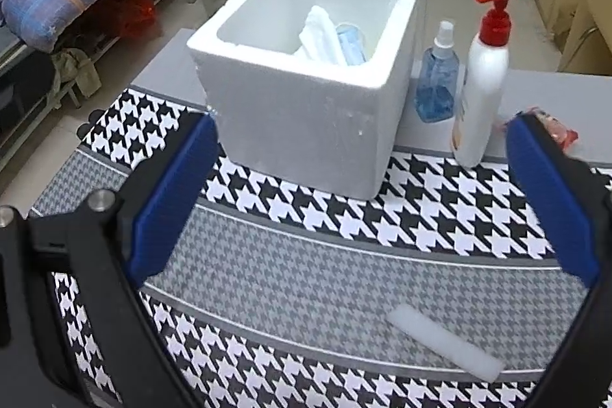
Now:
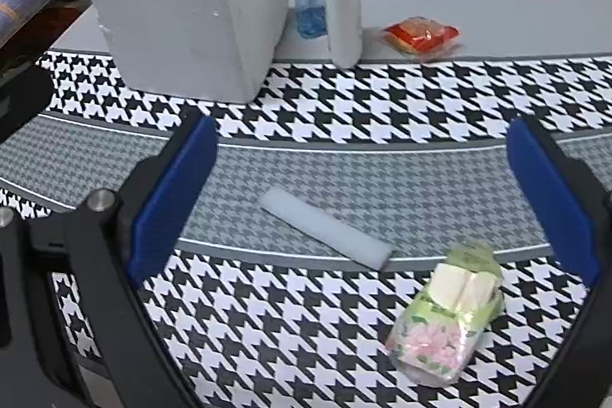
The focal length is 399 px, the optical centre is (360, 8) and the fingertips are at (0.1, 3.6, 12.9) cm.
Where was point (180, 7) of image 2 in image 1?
[317, 118]
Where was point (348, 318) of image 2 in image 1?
out of view
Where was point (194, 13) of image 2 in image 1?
[334, 127]
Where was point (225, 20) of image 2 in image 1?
[370, 140]
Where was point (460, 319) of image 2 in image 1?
out of view
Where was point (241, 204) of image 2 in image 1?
[365, 315]
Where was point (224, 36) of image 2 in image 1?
[363, 151]
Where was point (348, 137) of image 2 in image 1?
[471, 249]
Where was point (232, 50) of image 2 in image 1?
[369, 162]
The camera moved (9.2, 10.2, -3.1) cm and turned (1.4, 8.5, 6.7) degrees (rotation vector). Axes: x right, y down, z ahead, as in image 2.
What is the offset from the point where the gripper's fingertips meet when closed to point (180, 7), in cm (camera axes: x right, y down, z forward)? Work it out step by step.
Same point in image 1: (317, 118)
Lens distortion: large, but it has little effect on this depth
Corrected for the turn = (317, 118) rotated by (-1.4, -8.5, -6.7) degrees = (270, 139)
Shift in y = 139 - 7 = 132 px
Pixels from centre = 139 - 8 = 131 px
Depth = (focal length * move down - pixels from centre * move ahead) / shift = (399 * 10.2 - 131 * (-3.1)) / 132 = (4069.8 - (-406.1)) / 132 = 4475.9 / 132 = 33.9 cm
Right of the camera: about -16.5 cm
Down from the camera: about -0.1 cm
Offset = (right, down, depth) - fingertips = (-16.5, -0.1, 33.9) - (0.1, 3.6, 12.9) = (-16.6, -3.7, 21.0) cm
Would closing now pinch that exact spot? no
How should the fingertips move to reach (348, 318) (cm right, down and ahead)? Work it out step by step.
Same point in image 1: out of view, so can't triangulate
Estimated depth: about 20.0 cm
Right of the camera: about -0.8 cm
Down from the camera: about 20.0 cm
Offset = (right, down, depth) - fingertips = (-0.8, 20.0, 20.0) - (0.1, 3.6, 12.9) = (-0.9, 16.4, 7.1) cm
Would closing now pinch that exact spot? no
